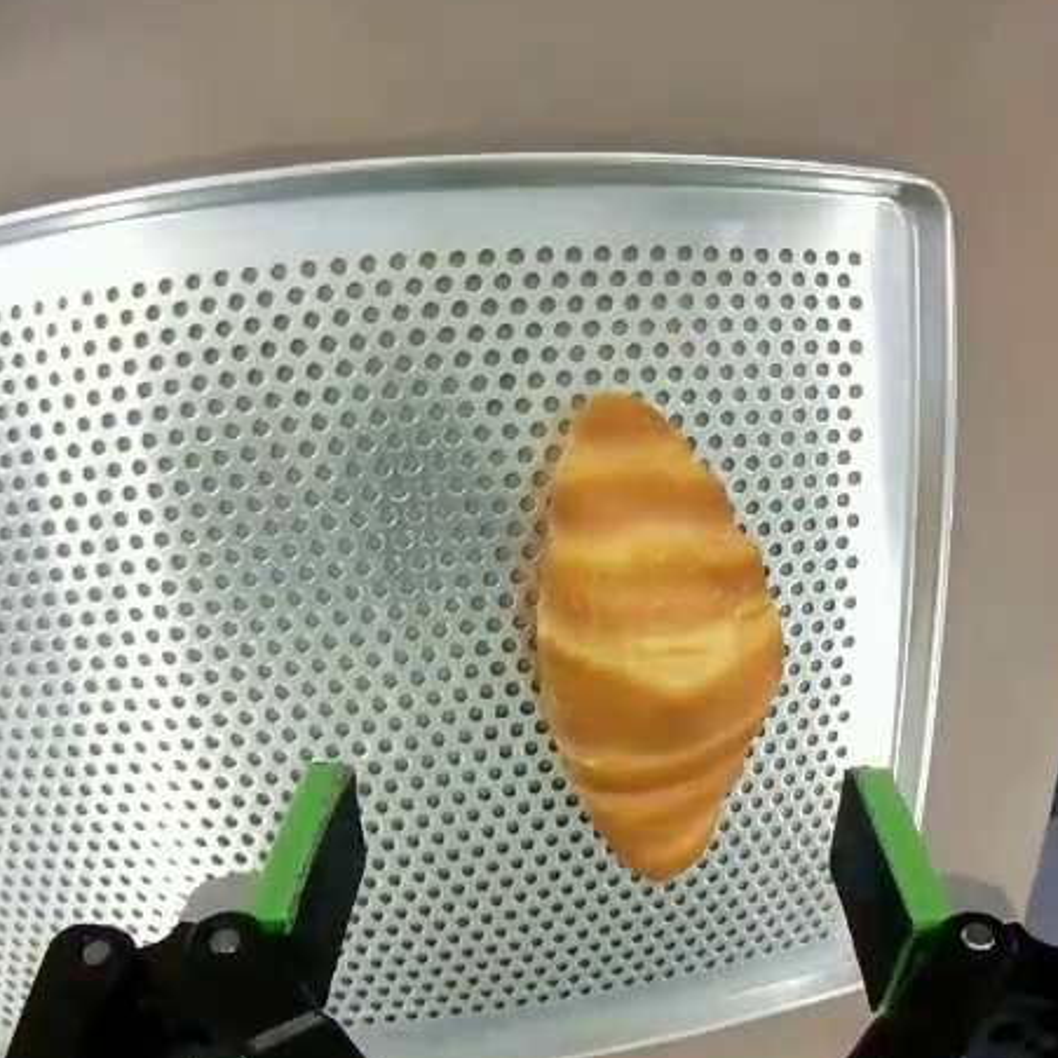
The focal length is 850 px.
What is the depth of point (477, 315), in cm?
22.5
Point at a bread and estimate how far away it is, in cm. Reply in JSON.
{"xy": [655, 625], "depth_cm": 20.9}
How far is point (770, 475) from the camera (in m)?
0.256
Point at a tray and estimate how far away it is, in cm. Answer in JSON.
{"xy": [198, 435], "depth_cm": 21.6}
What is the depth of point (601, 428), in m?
0.216
